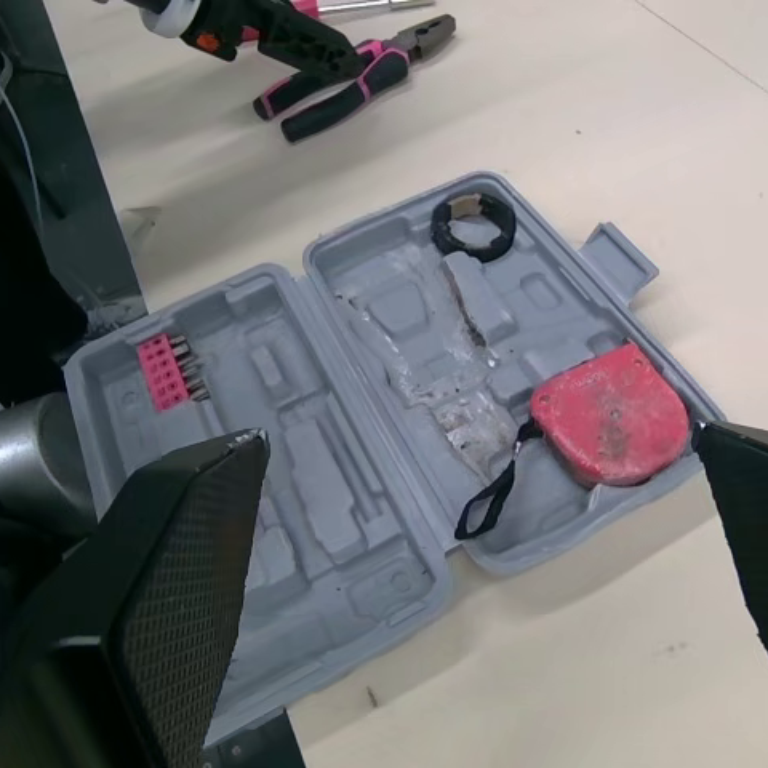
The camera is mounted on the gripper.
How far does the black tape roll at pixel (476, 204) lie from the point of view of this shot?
34.8 cm
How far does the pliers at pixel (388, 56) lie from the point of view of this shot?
44.4 cm
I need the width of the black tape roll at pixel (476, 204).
4.4 cm
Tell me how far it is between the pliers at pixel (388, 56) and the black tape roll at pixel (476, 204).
17.3 cm
